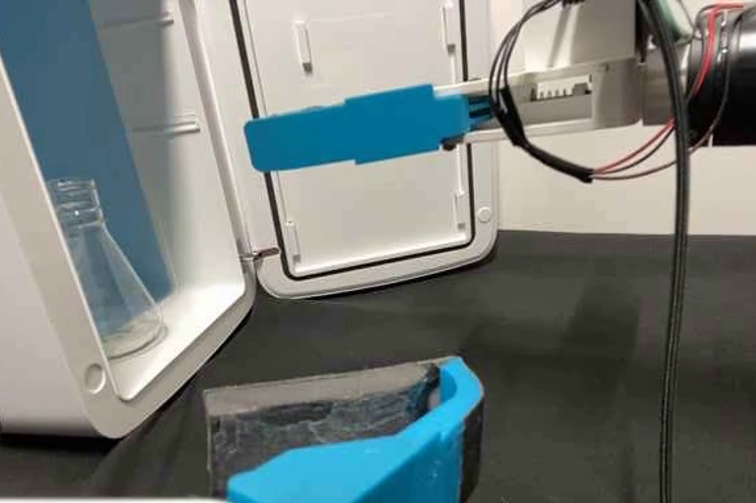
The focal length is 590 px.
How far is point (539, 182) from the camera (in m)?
0.721
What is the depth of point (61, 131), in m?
0.489
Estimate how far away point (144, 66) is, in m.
0.525
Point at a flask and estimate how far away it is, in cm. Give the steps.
Position in the image: (102, 277)
Opposite edges: (79, 180), (138, 349)
Span in the image = √((138 - 79)² + (349 - 180)²) = 179 px
Real span ≈ 13.9 cm
Depth = focal length × real span / span in the image = 590 × 13.9 / 179 = 45.8 cm
